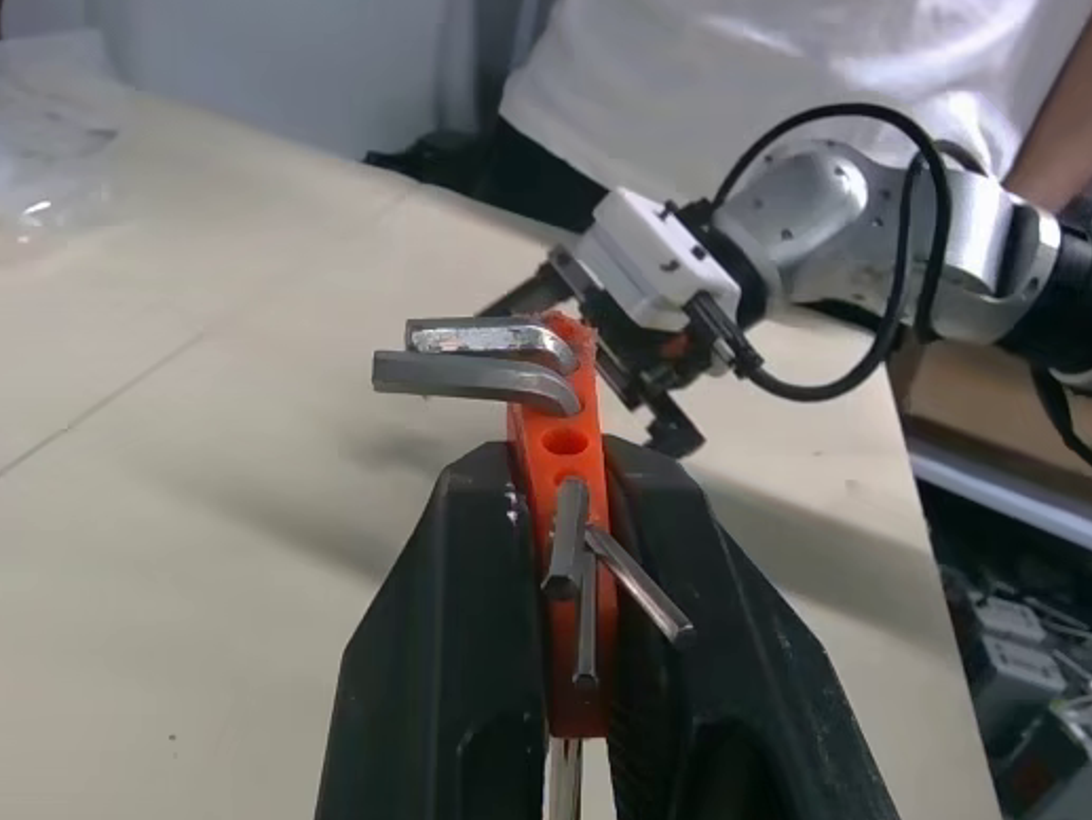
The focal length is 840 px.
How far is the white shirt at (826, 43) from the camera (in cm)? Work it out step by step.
Actual size ≈ 40.9 cm
Endpoints: (539, 43), (1074, 43)
Size in pixels = 1074 − 539 = 535 px
Depth = focal length × actual size ÷ size in pixels = 840 × 40.9 ÷ 535 = 64.2 cm
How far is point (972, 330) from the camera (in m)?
0.328
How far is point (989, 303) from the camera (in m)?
0.316
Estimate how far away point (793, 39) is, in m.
0.620
